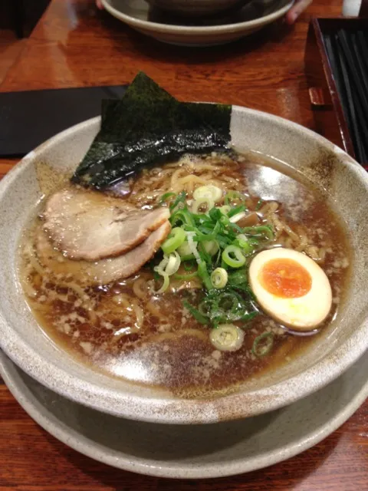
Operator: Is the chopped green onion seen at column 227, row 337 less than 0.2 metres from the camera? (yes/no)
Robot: No
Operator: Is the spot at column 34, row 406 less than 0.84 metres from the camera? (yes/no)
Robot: Yes
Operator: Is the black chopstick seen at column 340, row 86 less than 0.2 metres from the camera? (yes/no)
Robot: No
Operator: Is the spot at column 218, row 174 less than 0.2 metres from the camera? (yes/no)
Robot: No
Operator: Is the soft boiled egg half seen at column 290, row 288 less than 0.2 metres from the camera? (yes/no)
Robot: No
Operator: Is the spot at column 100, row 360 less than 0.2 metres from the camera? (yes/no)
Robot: No
